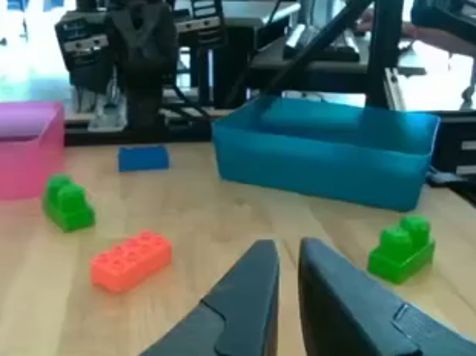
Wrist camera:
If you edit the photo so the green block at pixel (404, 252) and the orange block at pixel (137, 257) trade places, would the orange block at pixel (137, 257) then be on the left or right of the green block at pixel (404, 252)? right
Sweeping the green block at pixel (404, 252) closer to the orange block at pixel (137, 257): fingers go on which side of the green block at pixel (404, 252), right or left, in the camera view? right
